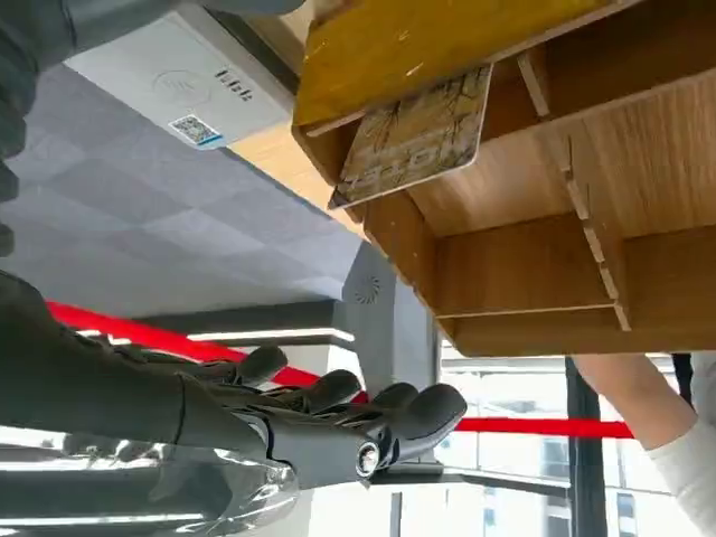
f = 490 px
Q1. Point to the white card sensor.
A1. (181, 84)

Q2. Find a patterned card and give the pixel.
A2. (412, 134)

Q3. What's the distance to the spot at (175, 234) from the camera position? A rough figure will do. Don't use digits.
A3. One hundred inches

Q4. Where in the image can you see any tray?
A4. (647, 168)

